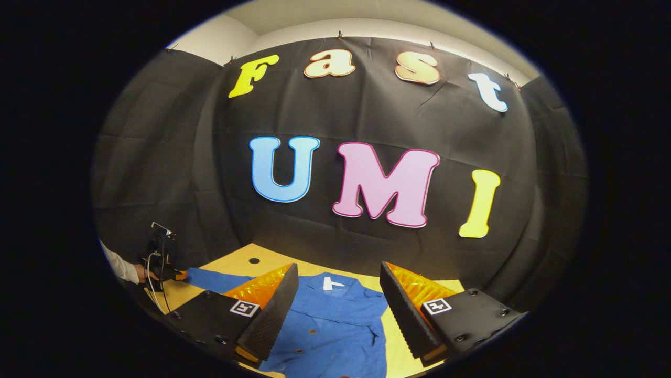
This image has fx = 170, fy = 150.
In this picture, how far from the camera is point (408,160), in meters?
Approx. 0.549 m.
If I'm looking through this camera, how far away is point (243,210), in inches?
Approx. 30.5 in.
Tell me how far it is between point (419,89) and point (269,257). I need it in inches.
Approx. 43.1 in.
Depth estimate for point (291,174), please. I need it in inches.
Approx. 26.4 in.
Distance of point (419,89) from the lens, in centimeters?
Approx. 49.5 cm.
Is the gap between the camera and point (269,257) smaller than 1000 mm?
Yes.
